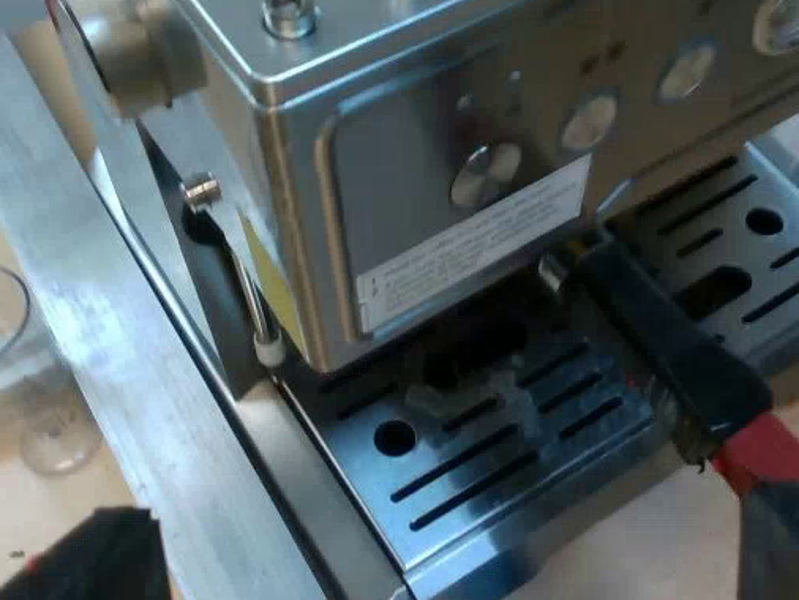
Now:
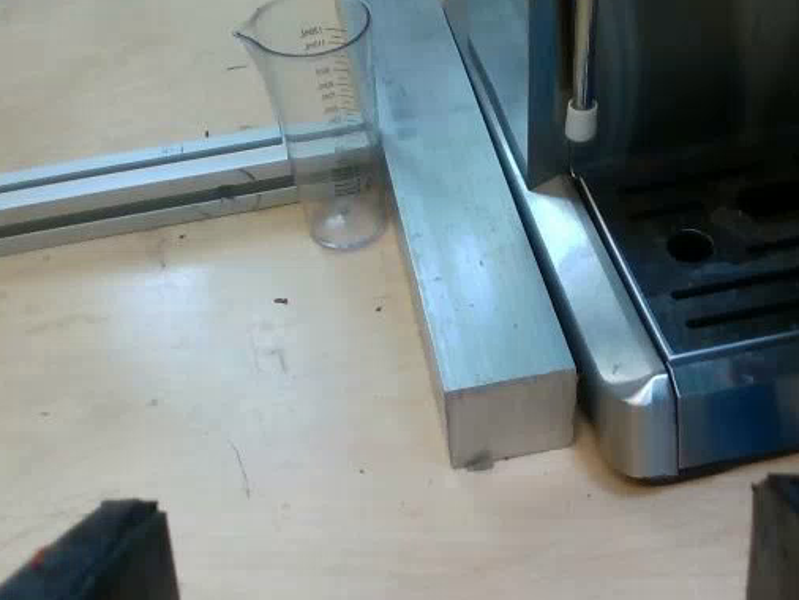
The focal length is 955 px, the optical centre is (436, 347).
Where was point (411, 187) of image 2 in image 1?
[119, 425]
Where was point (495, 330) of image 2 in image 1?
[244, 580]
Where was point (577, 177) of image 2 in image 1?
[279, 381]
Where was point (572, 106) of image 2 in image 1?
[257, 340]
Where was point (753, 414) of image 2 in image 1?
[482, 584]
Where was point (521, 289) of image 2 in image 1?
[258, 525]
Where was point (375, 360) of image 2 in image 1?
hidden
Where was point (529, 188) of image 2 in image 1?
[236, 400]
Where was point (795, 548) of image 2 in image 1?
on the gripper
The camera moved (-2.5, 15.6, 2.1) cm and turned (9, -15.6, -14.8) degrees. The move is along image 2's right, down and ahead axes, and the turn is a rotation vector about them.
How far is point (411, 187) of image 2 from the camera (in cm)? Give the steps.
Match in image 1: (119, 425)
Lens distortion: small
With the camera's turn undone = (119, 425) rotated by (-9, 15.6, 14.8) degrees = (356, 521)
Disparity in y = 521 − 187 = 334 px
Pixels from centre = 521 − 347 = 174 px
Depth = (focal length × move down − pixels from centre × move ahead) ÷ disparity = (955 × 15.6 − 174 × 2.1) ÷ 334 = (14898 − 365.4) ÷ 334 = 14532.6 ÷ 334 = 43.5 cm
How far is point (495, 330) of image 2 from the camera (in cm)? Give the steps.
Match in image 1: (244, 580)
Lens distortion: small
With the camera's turn undone = (244, 580) rotated by (-9, 15.6, 14.8) degrees = (428, 712)
Disparity in y = 712 − 330 = 382 px
Pixels from centre = 712 − 347 = 365 px
Depth = (focal length × move down − pixels from centre × move ahead) ÷ disparity = (955 × 15.6 − 365 × 2.1) ÷ 382 = (14898 − 766.5) ÷ 382 = 14131.5 ÷ 382 = 37.0 cm
